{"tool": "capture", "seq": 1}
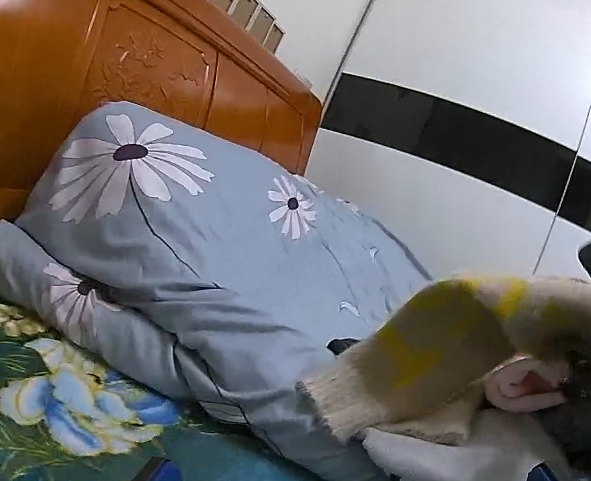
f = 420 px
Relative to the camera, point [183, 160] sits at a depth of 58.2 centimetres.
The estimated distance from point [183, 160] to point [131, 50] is 31.8 centimetres.
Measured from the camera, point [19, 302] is 43.7 centimetres away.
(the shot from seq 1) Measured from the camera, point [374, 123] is 176.2 centimetres away.
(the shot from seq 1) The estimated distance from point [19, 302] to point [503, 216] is 161.6 centimetres.
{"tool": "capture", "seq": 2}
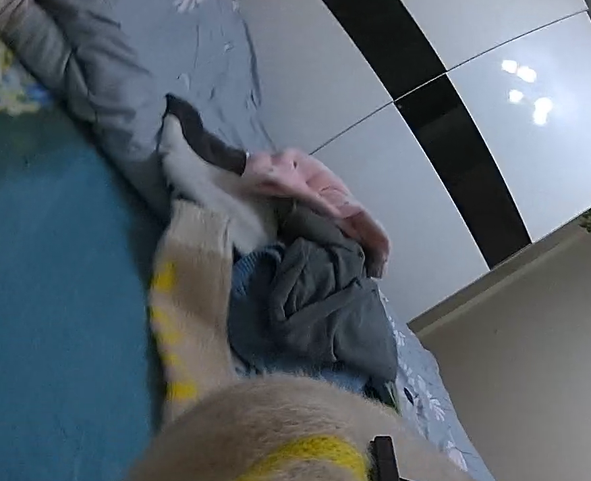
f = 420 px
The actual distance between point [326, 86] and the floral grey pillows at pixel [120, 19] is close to 138.3 centimetres.
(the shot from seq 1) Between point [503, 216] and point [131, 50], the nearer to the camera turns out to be point [131, 50].
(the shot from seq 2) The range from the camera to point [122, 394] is 29.4 centimetres.
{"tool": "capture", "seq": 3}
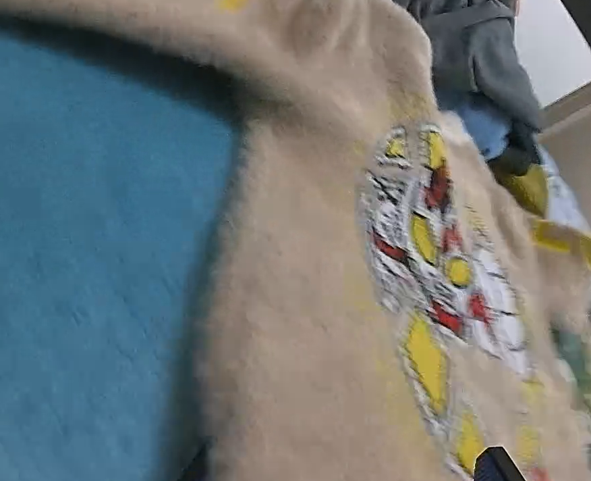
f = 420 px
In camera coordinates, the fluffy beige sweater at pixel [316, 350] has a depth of 13.9 centimetres.
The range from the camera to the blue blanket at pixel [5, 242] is 10.4 centimetres.
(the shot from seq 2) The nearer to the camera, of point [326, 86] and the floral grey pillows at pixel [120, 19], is the floral grey pillows at pixel [120, 19].
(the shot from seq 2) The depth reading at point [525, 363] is 271.1 centimetres.
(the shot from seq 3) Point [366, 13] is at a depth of 26.0 centimetres.
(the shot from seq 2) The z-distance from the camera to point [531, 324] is 298.7 centimetres.
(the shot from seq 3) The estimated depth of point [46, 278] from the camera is 10.8 centimetres.
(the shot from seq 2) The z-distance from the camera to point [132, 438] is 27.0 centimetres.
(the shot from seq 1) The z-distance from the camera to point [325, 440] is 32.4 centimetres.
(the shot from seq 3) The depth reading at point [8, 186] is 11.3 centimetres.
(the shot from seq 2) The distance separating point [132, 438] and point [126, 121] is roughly 38.9 centimetres.
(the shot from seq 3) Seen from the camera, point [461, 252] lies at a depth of 27.5 centimetres.
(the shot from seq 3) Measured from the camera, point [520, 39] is 155.7 centimetres away.
